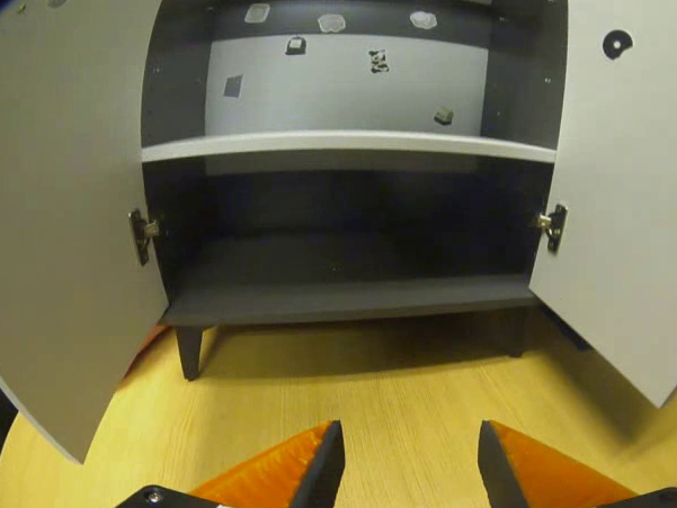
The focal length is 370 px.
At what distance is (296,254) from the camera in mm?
458

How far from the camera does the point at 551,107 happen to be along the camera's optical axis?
1.116 feet

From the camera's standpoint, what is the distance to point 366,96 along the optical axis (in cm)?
53.8

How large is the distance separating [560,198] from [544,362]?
0.786 feet

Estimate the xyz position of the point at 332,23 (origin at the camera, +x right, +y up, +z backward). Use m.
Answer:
(-0.035, 0.430, -0.481)

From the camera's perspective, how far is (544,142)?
0.360 meters

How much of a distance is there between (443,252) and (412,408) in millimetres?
225

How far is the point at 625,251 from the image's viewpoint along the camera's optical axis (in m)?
0.222

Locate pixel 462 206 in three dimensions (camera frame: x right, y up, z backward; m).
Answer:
(0.199, 0.091, -0.560)

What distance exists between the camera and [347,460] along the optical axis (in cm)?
28.2

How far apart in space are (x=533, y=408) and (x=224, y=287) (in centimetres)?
36.8

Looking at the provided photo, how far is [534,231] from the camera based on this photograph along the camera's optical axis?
1.175ft

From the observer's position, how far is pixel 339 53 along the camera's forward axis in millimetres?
505

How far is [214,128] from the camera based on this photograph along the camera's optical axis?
0.554 metres

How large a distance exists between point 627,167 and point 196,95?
1.845 ft

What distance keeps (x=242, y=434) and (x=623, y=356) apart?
36.6cm

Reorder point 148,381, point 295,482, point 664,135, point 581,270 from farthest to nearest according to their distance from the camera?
1. point 148,381
2. point 581,270
3. point 664,135
4. point 295,482

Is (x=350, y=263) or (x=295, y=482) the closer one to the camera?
(x=295, y=482)

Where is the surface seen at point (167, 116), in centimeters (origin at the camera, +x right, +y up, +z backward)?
(-22.0, 19.1, -38.2)

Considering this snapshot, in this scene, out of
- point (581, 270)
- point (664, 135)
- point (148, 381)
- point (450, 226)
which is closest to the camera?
point (664, 135)

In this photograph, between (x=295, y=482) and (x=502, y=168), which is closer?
(x=295, y=482)

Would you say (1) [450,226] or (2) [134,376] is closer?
(2) [134,376]
